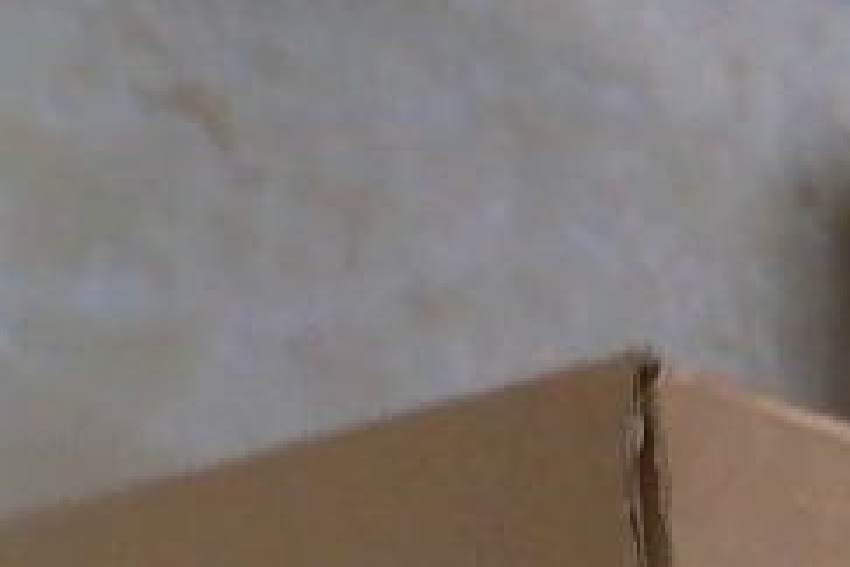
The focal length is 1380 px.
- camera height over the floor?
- It's 29.5 cm up.
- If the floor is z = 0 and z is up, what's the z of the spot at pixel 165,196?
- Its height is 0.0 cm.
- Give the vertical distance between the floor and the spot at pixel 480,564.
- It's 15.1 cm up.
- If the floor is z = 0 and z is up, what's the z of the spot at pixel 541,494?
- Its height is 16.0 cm.
